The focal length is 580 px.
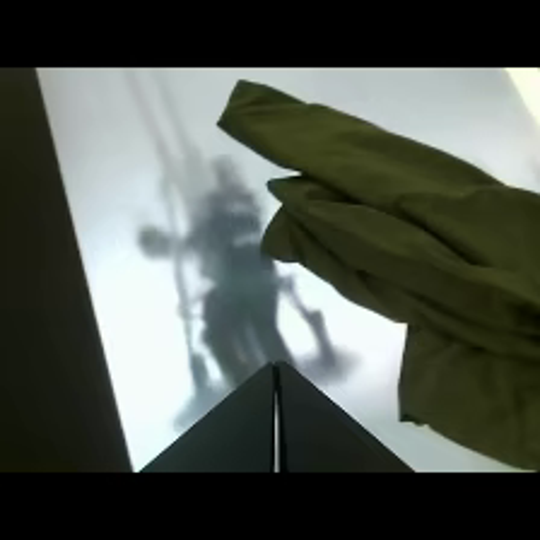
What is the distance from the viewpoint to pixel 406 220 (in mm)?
535

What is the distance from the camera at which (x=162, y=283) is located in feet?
1.702

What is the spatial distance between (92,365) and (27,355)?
53mm

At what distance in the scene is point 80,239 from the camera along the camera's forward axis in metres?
0.533

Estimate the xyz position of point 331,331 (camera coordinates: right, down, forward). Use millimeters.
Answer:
(69, 45, 504)

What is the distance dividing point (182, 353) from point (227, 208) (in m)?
0.144

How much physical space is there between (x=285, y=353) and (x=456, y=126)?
11.41 inches

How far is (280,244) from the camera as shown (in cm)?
53.0

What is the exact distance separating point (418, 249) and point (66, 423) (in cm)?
33.2

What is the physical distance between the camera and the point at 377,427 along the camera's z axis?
0.475 m

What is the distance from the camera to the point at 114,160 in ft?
1.842

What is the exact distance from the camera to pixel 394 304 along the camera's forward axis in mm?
510

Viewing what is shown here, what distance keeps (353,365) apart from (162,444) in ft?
0.562

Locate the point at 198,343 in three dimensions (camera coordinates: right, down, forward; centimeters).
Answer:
(-4.6, 5.5, 49.9)

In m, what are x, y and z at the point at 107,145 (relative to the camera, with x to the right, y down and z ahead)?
(-0.141, -0.131, 0.567)

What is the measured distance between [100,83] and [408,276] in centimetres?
36.2

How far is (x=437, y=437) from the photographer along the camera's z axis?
1.549 ft

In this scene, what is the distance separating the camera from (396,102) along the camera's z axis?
58.7 centimetres
